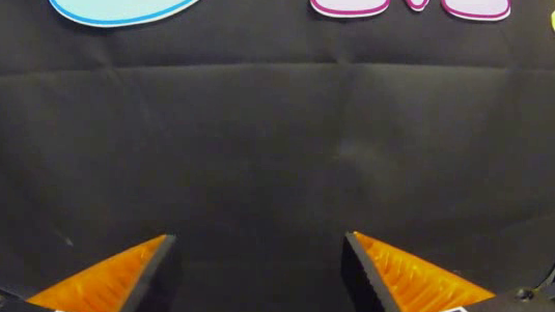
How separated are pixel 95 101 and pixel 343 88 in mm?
351

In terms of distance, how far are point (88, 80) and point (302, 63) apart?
0.987 feet

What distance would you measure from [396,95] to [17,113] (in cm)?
58.7

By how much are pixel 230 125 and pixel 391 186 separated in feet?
0.911

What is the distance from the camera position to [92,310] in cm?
8.6

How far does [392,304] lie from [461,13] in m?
0.510

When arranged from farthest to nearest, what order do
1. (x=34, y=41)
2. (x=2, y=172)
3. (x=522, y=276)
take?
(x=522, y=276) > (x=2, y=172) > (x=34, y=41)

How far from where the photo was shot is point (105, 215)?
50.1 cm

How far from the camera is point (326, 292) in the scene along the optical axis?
61.2cm

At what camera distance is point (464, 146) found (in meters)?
0.515

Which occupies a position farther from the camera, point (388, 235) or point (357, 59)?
point (388, 235)

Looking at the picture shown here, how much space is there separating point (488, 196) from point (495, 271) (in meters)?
0.293

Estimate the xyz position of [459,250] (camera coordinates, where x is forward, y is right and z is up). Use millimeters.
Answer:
(610, 373, -237)

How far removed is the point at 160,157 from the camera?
18.43 inches

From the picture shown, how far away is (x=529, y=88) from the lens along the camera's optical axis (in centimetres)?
48.7

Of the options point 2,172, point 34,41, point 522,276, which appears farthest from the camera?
point 522,276

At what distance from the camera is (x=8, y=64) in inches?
15.09

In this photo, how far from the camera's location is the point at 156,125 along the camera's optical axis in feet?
1.475

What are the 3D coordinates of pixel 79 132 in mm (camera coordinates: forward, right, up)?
(440, -291, 31)

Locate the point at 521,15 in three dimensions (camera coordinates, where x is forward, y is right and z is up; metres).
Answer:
(0.431, 0.436, 0.261)

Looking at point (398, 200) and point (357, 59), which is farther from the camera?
point (398, 200)

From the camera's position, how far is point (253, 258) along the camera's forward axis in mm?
558

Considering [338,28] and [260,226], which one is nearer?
[338,28]
